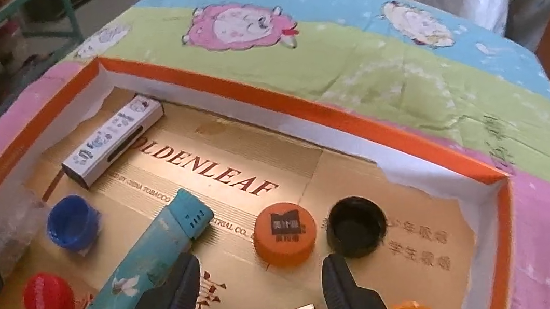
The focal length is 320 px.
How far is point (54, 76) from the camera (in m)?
0.262
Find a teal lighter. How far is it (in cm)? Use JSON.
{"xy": [150, 259], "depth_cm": 14.0}
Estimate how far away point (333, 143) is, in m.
0.187
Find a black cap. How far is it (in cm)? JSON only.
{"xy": [356, 228], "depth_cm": 15.5}
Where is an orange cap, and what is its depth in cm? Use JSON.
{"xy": [285, 236], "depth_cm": 14.5}
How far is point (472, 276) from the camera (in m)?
0.136
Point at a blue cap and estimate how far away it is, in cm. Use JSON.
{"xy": [72, 223], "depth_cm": 15.3}
